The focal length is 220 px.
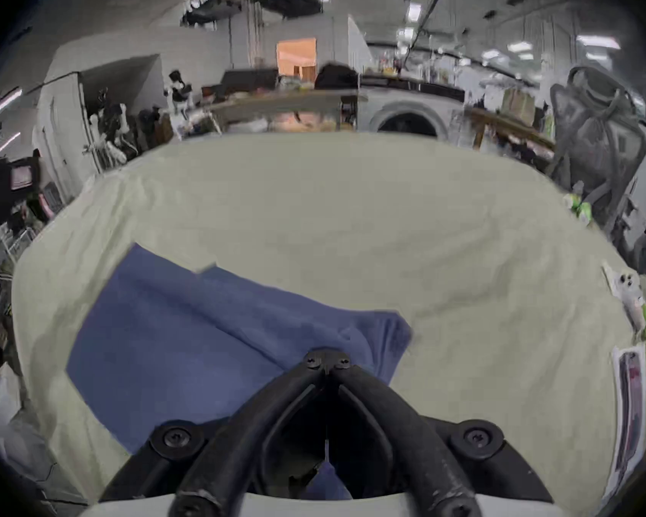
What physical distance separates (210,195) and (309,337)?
288mm

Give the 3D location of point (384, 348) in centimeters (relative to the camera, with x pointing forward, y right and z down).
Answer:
(13.1, 4.0, 5.9)

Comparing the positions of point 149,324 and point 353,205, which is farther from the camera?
point 353,205

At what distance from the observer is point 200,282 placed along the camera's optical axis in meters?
0.176

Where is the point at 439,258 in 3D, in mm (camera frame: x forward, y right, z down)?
(193, 114, 0)

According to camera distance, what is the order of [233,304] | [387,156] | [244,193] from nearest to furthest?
[233,304] < [244,193] < [387,156]

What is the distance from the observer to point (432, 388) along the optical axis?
11.2 centimetres

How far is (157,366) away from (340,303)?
0.499 feet

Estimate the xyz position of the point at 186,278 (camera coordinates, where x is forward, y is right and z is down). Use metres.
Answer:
(0.181, -0.130, 0.019)

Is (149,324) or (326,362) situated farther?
(149,324)

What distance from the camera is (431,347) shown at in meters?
0.133

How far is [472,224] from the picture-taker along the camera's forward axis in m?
0.230

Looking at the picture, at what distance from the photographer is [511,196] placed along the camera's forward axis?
0.946 ft

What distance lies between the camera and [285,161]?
1.287ft

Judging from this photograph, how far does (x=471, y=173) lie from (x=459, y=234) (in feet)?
0.806

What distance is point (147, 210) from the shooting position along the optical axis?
0.295 m

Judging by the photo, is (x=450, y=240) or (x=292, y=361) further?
(x=450, y=240)

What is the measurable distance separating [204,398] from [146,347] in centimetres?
6.7

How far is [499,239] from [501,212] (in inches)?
3.19

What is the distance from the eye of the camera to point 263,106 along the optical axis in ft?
3.253

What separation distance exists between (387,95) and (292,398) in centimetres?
126.3

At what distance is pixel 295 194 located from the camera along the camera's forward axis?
0.941 ft

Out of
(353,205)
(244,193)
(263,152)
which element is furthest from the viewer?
(263,152)
